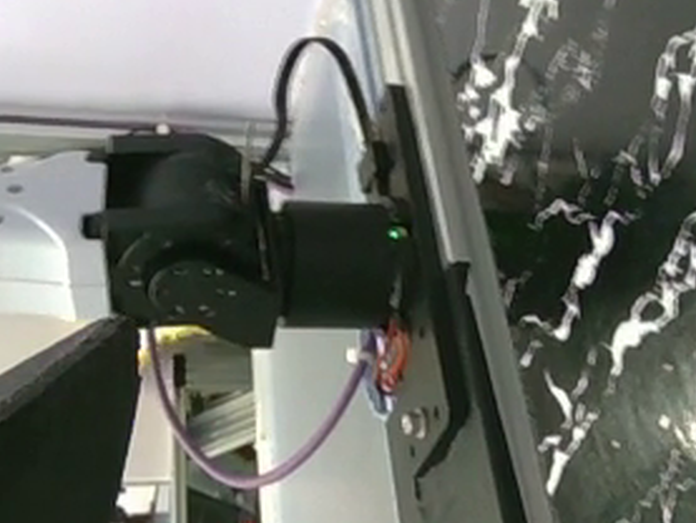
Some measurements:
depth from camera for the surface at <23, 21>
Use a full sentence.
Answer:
The camera sees the surface at <23, 21> at a depth of 0.732 m.
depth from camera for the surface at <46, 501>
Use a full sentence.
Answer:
From the viewpoint of this photo, the surface at <46, 501> is 0.117 m away.
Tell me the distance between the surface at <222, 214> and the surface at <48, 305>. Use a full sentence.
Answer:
The distance of the surface at <222, 214> from the surface at <48, 305> is about 0.085 m.
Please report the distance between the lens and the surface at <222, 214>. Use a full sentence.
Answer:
The picture puts the surface at <222, 214> at a depth of 0.431 m.
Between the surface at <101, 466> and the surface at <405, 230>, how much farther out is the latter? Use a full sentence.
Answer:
How much farther the surface at <405, 230> is than the surface at <101, 466> from the camera: 0.339 m.
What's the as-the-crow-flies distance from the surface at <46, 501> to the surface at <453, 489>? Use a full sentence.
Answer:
Between the surface at <46, 501> and the surface at <453, 489>, the distance is 0.331 m.
